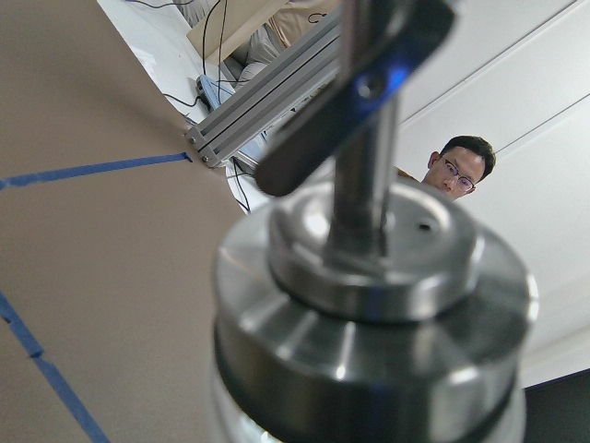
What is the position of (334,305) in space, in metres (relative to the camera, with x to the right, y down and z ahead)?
(0.010, 0.023, 0.114)

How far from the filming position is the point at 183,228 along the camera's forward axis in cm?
50.2

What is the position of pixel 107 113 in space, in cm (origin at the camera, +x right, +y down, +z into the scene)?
(-22.3, -12.5, 50.3)

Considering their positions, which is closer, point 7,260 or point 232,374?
point 232,374

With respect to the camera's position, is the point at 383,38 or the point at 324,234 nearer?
the point at 383,38

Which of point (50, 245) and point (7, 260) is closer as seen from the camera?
point (7, 260)

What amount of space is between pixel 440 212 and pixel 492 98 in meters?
2.311

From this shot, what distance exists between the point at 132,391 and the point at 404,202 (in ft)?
0.927

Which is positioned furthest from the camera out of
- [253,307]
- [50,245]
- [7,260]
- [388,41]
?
[50,245]

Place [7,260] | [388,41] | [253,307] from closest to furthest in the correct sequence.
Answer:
[388,41] → [253,307] → [7,260]

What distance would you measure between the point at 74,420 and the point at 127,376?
54 mm

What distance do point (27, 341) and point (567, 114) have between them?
242.7cm

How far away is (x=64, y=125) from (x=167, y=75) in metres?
0.577

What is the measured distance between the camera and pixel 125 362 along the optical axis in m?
0.335

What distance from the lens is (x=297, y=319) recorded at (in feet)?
0.378

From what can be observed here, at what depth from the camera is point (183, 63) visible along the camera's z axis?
3.561 feet

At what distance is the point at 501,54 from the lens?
2.093m

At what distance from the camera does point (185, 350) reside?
395mm

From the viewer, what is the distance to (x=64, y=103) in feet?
1.477

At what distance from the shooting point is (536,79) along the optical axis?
6.827 feet

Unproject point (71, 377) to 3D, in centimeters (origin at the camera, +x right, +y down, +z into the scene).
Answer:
(-15.5, 10.8, 29.3)

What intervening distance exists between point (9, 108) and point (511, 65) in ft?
7.405

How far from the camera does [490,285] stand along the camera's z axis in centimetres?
12.4
